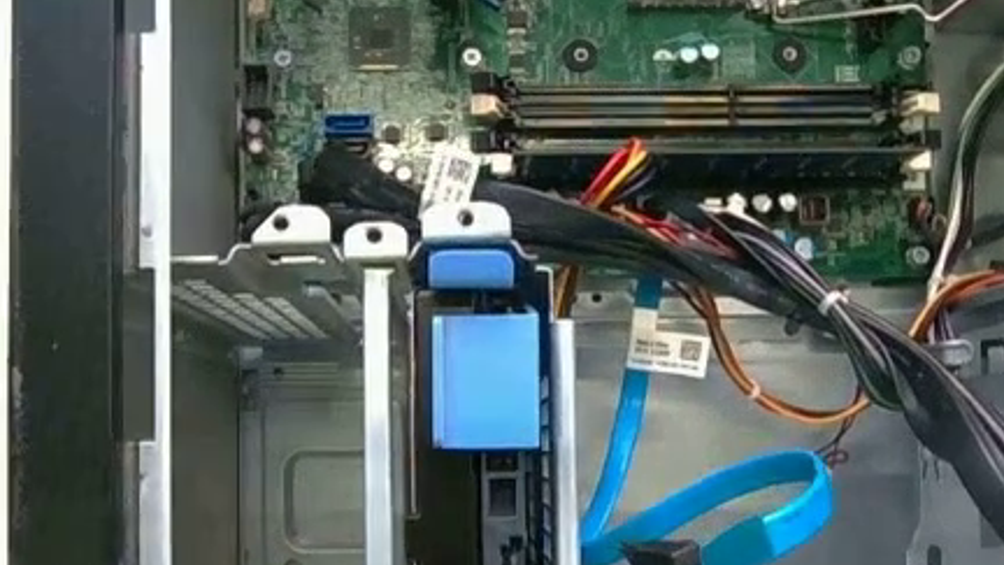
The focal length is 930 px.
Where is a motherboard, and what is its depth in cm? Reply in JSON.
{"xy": [533, 1], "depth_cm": 32.9}
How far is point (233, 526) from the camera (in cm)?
31.9
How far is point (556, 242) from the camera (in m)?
0.26
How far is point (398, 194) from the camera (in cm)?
25.9
